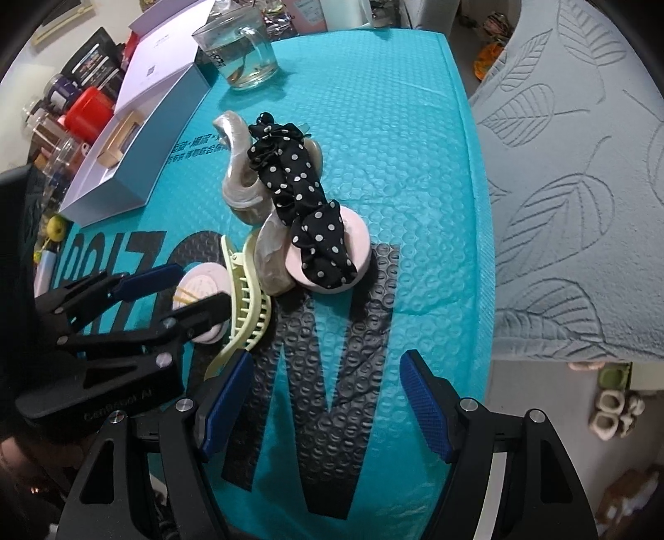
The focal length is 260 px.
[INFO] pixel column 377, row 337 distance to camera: 135 millimeters
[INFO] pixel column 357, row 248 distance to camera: 131 millimeters
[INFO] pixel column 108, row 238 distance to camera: 230 millimeters
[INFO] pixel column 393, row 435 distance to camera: 115 millimeters
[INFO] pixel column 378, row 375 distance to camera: 129 millimeters
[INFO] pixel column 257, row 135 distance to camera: 113 millimeters
